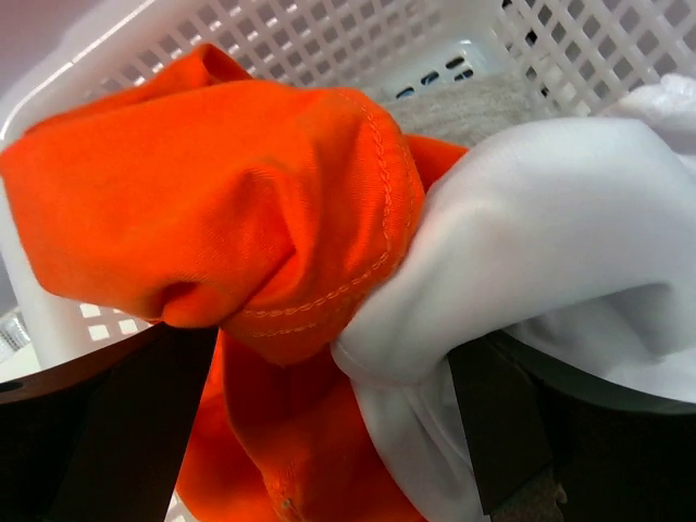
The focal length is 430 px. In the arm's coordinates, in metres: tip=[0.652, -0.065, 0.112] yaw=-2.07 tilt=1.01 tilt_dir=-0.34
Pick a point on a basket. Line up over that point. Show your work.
Basket: at (326, 42)
Spot straight below the gripper: (330, 314)
Offset right in the image ≈ -0.014 m
Offset up in the image ≈ 0.129 m
Image right, in the arm's axes = (cos(yaw), sin(yaw)) = (cos(-2.07), sin(-2.07)) = (-0.479, -0.878)
Image up, in the arm's axes = (-sin(yaw), cos(yaw)) = (0.878, -0.479)
Move = offset right × image right + offset up × image up = -0.014 × (-0.479, -0.878) + 0.129 × (0.878, -0.479) = (0.120, -0.049) m
New position = tip + move = (0.652, -0.065) + (0.120, -0.049) = (0.772, -0.114) m
Length of the move = √(0.120² + (-0.049)²) = 0.130 m
Already lined up (within 0.02 m)? 0.130 ≥ 0.02, so no
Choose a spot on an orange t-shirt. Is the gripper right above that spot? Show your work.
Orange t-shirt: at (218, 196)
Spot straight below the gripper: (330, 314)
Offset right in the image ≈ -0.003 m
Offset up in the image ≈ 0.025 m
Image right, in the arm's axes = (cos(yaw), sin(yaw)) = (cos(-2.07), sin(-2.07)) = (-0.479, -0.878)
Image up, in the arm's axes = (-sin(yaw), cos(yaw)) = (0.878, -0.479)
Move = offset right × image right + offset up × image up = -0.003 × (-0.479, -0.878) + 0.025 × (0.878, -0.479) = (0.023, -0.009) m
New position = tip + move = (0.652, -0.065) + (0.023, -0.009) = (0.675, -0.074) m
Length of the move = √(0.023² + (-0.009)²) = 0.025 m
Lined up (within 0.02 m)? 0.025 ≥ 0.02, so no
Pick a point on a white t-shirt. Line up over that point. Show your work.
White t-shirt: at (543, 218)
Spot straight below the gripper: (330, 314)
Offset right in the image ≈ 0.061 m
Offset up in the image ≈ 0.021 m
Image right, in the arm's axes = (cos(yaw), sin(yaw)) = (cos(-2.07), sin(-2.07)) = (-0.479, -0.878)
Image up, in the arm's axes = (-sin(yaw), cos(yaw)) = (0.878, -0.479)
Move = offset right × image right + offset up × image up = 0.061 × (-0.479, -0.878) + 0.021 × (0.878, -0.479) = (-0.011, -0.064) m
New position = tip + move = (0.652, -0.065) + (-0.011, -0.064) = (0.641, -0.129) m
Length of the move = √((-0.011)² + (-0.064)²) = 0.065 m
Already lined up (within 0.02 m)? 0.065 ≥ 0.02, so no
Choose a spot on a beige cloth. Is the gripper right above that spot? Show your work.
Beige cloth: at (468, 103)
Spot straight below the gripper: (330, 314)
Offset right in the image ≈ 0.051 m
Offset up in the image ≈ 0.110 m
Image right, in the arm's axes = (cos(yaw), sin(yaw)) = (cos(-2.07), sin(-2.07)) = (-0.479, -0.878)
Image up, in the arm's axes = (-sin(yaw), cos(yaw)) = (0.878, -0.479)
Move = offset right × image right + offset up × image up = 0.051 × (-0.479, -0.878) + 0.110 × (0.878, -0.479) = (0.072, -0.097) m
New position = tip + move = (0.652, -0.065) + (0.072, -0.097) = (0.724, -0.162) m
Length of the move = √(0.072² + (-0.097)²) = 0.121 m
Lined up (within 0.02 m)? 0.121 ≥ 0.02, so no
